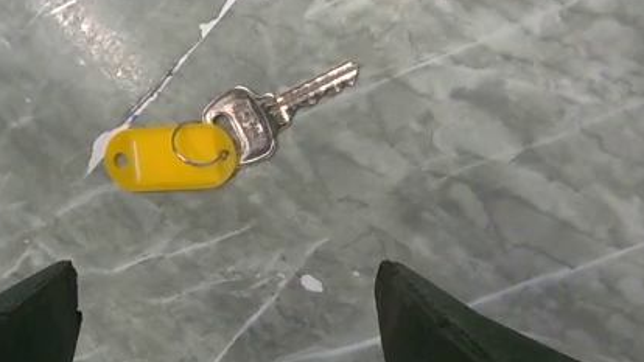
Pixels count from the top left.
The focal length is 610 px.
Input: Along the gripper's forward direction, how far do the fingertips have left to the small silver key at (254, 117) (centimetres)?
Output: Roughly 7.1 centimetres.
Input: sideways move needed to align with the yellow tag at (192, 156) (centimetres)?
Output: 1.3 centimetres to the left.
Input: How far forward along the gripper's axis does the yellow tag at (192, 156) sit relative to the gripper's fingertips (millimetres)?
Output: Roughly 61 millimetres.
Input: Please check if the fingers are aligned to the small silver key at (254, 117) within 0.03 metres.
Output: Yep.
